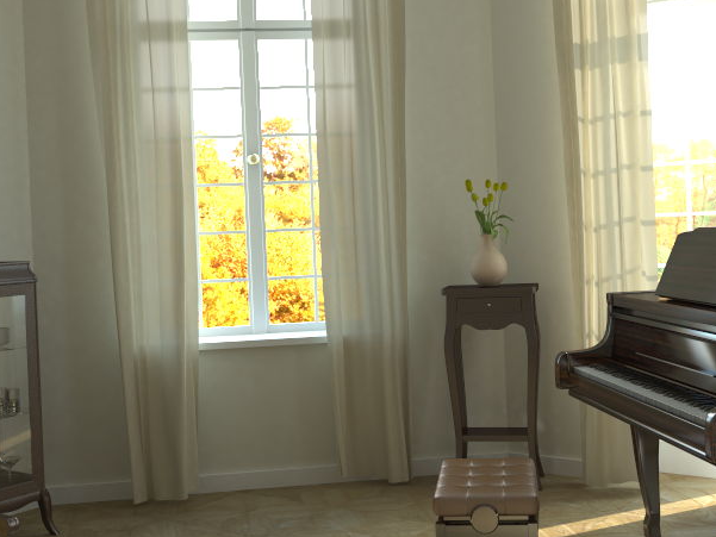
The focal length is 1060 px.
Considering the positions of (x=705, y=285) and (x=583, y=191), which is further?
(x=583, y=191)

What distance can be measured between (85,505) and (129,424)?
56cm

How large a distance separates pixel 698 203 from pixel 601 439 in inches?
56.3

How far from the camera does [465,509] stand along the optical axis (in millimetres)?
3638

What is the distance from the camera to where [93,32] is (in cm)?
579

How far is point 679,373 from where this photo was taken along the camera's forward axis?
3894 mm

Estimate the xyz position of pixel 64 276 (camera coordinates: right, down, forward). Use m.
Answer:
(-1.64, 0.04, 5.99)

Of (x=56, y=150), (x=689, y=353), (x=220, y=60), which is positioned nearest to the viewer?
(x=689, y=353)

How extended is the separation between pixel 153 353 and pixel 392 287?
4.53ft

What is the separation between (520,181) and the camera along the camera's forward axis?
6187 millimetres

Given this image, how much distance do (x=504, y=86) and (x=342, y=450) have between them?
232 centimetres

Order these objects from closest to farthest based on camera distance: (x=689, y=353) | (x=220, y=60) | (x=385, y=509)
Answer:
1. (x=689, y=353)
2. (x=385, y=509)
3. (x=220, y=60)

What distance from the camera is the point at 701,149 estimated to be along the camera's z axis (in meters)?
5.83

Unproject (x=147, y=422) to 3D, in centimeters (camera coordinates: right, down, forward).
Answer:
(-117, 85, 596)

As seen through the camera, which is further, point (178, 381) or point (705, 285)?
point (178, 381)

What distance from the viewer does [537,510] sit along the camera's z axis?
3.62m

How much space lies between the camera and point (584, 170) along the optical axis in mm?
5723

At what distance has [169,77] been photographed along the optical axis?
5793 millimetres

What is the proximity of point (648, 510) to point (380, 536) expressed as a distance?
1.29 metres

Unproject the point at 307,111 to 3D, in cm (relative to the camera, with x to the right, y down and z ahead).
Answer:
(-31, -96, 643)

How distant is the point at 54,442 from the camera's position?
19.7 ft

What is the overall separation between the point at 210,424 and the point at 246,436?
216 millimetres
